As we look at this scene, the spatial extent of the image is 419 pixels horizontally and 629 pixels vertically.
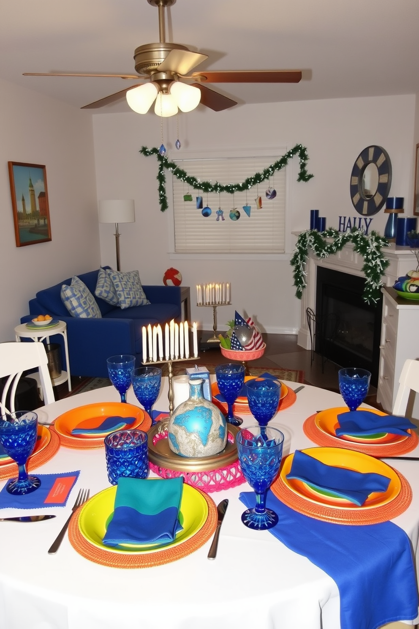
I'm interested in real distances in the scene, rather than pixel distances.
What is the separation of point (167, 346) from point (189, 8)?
2.20m

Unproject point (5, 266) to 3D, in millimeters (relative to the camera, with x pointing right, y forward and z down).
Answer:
(-1780, 4289, -422)

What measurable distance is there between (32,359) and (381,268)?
9.28 ft

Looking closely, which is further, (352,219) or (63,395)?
(352,219)

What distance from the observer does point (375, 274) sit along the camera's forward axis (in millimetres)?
3947

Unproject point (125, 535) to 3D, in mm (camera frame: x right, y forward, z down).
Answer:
(-188, 1096, 492)

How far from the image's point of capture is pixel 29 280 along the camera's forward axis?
15.3 feet

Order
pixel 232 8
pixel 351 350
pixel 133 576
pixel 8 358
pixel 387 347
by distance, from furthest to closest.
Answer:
pixel 351 350 → pixel 387 347 → pixel 232 8 → pixel 8 358 → pixel 133 576

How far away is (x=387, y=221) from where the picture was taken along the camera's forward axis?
15.8ft

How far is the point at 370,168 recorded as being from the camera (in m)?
5.36

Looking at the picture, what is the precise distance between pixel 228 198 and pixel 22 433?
491cm

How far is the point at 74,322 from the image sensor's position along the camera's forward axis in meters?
4.21

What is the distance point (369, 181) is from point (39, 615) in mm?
5268

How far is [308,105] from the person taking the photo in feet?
17.7

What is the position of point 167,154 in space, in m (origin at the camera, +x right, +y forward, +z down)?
(-0.50, 5.87, -1.91)

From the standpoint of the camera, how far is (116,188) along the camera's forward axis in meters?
6.07

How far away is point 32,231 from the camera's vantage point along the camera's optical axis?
4.65 meters

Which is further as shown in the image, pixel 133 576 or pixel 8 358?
pixel 8 358

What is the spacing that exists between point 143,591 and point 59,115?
16.8 ft

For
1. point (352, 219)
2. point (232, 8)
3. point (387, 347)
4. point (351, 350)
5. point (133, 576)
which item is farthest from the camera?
point (352, 219)

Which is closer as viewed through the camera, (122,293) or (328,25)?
(328,25)

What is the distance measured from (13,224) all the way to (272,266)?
2.92m

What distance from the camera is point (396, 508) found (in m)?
1.20
